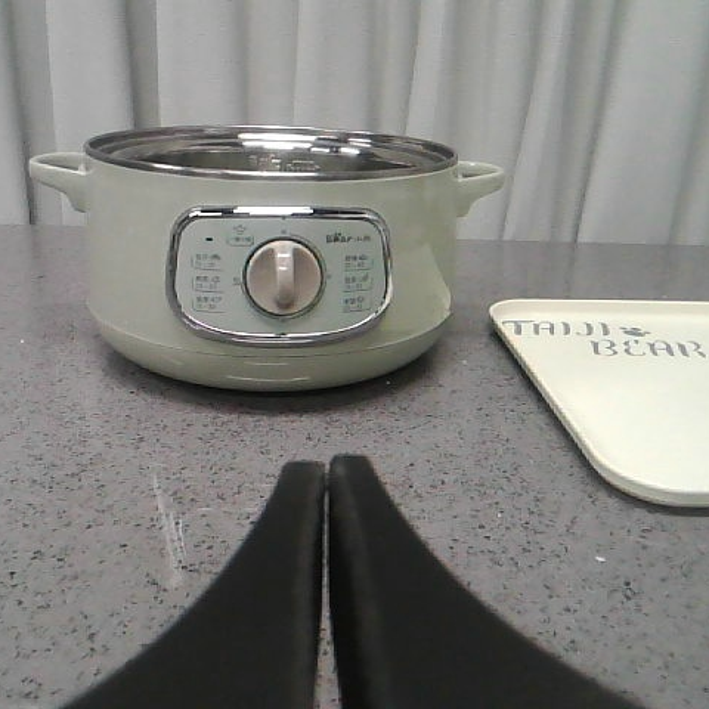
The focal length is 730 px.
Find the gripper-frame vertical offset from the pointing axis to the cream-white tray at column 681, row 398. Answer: down by 5.2 inches
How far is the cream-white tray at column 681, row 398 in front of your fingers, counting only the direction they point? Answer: 11.2 inches
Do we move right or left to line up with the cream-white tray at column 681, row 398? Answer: right
